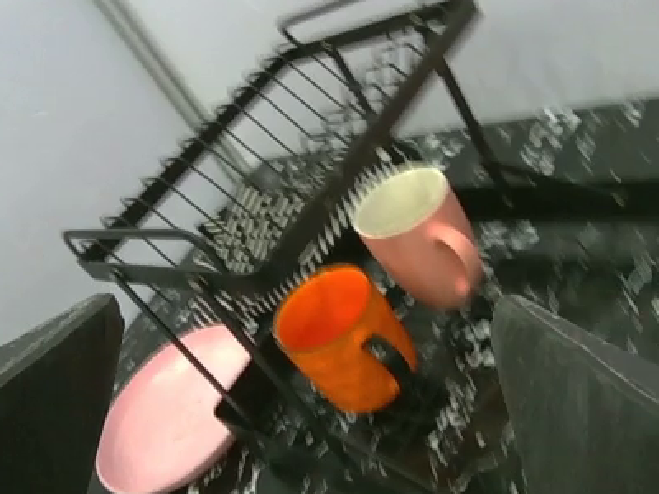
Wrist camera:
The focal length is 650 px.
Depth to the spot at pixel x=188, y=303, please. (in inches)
32.4 inches
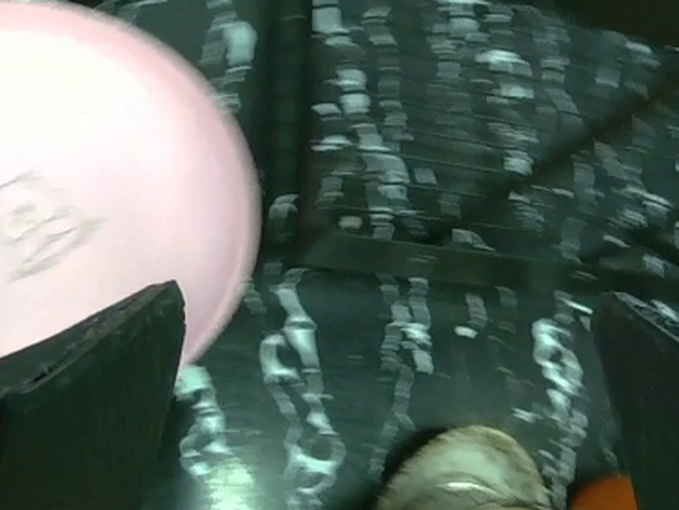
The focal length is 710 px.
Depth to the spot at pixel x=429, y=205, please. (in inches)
16.4 inches
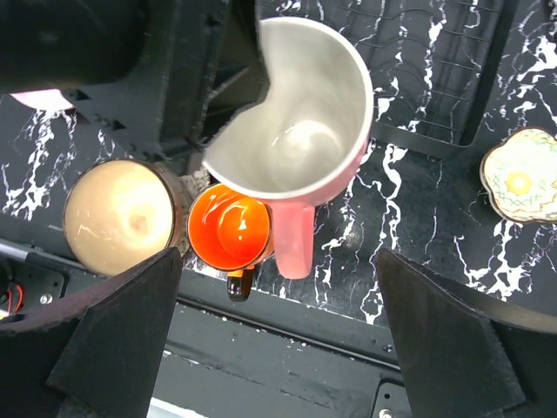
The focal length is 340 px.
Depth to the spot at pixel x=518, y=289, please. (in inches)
14.6 inches
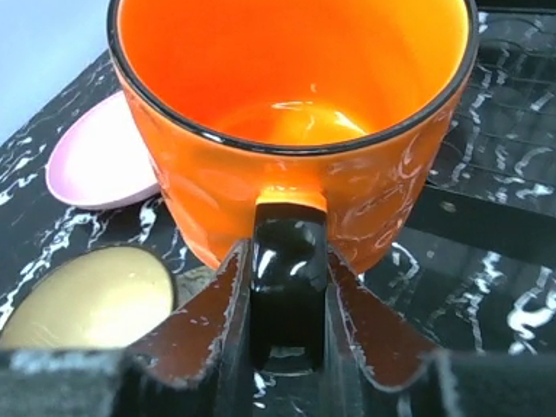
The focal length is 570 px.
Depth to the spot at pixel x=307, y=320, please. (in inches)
4.3 inches
